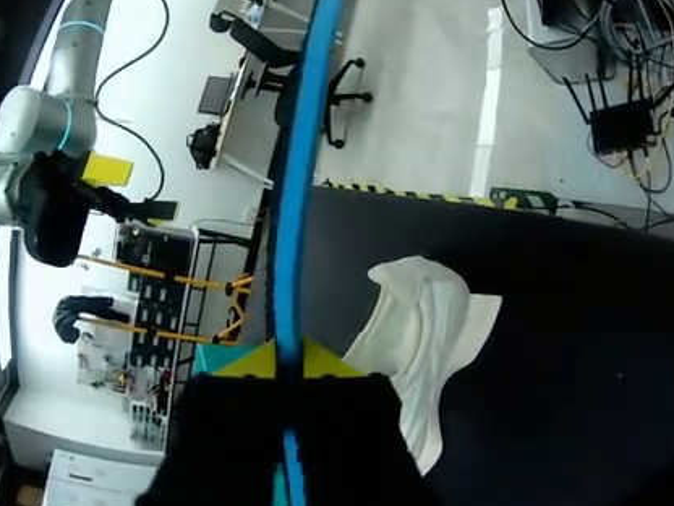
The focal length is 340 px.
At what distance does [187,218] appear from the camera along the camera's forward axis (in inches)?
119.23

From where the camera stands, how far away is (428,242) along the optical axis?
0.40m

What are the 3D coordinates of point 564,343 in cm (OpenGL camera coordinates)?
(18.9, -7.7, -22.9)

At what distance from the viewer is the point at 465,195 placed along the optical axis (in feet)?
4.31

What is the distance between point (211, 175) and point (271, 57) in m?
1.48

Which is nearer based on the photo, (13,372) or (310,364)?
(310,364)

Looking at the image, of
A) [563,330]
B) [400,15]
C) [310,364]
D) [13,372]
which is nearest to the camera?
[310,364]

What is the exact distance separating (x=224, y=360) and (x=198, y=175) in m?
2.73

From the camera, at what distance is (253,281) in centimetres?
94.8

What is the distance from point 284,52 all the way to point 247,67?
1.739 ft

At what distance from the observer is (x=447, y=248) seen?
0.37 metres

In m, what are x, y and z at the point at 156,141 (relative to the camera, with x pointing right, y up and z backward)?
(-1.665, 1.024, -2.735)

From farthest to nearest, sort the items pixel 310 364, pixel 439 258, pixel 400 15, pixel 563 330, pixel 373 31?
pixel 373 31, pixel 400 15, pixel 439 258, pixel 563 330, pixel 310 364

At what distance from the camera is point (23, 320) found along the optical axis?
2454mm

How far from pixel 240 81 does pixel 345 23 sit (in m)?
1.17

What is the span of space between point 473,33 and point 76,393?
4.81m

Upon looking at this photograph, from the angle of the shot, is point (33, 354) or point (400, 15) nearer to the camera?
point (400, 15)

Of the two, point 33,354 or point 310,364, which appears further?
point 33,354

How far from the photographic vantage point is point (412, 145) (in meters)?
1.67

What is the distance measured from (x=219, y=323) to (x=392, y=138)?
259.2cm

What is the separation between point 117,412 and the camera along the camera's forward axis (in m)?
3.09

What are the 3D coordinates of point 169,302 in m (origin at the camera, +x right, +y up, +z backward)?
(-1.450, -0.461, -2.721)

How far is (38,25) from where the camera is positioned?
166.1cm
